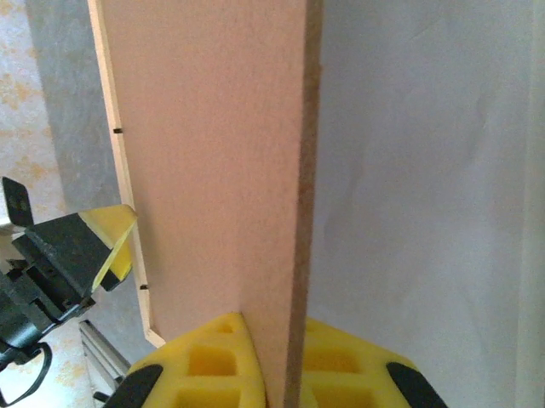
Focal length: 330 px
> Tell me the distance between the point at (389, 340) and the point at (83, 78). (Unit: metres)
0.438 metres
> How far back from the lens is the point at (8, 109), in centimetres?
58.3 centimetres
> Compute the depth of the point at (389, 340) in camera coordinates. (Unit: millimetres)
166 millimetres
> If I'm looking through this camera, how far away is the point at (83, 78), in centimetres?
40.5 centimetres
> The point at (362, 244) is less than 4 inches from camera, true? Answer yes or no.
no
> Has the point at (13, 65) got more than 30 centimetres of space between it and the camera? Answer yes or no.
yes
